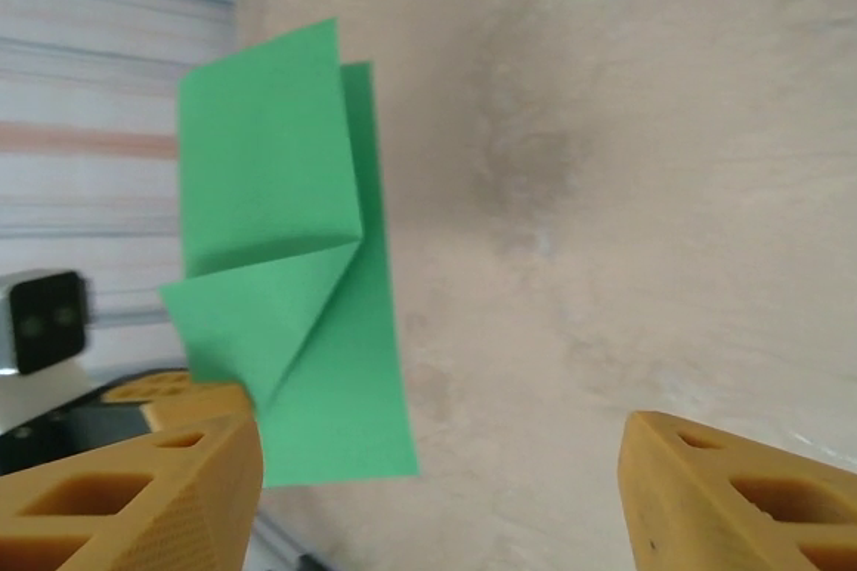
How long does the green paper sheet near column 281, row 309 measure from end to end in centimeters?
19.1 cm

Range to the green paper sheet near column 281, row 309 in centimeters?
23.9 cm

